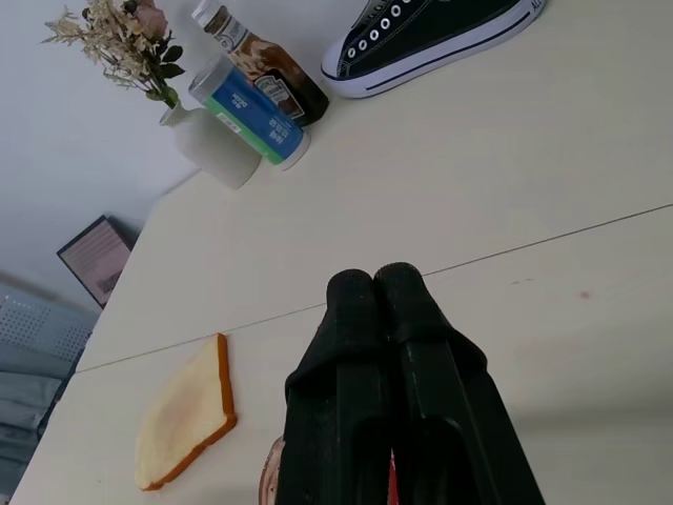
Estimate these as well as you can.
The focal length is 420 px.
What's the distance from my viewpoint to the spot at (307, 358) (centimetres)? 7.0 centimeters
The plainer tan slice @ (184, 415) or the spot at (270, 157), farther from camera? the spot at (270, 157)
Roughly how far is the plainer tan slice @ (184, 415) from the spot at (504, 63) in the actual scene (centimetres)? 43.2 centimeters
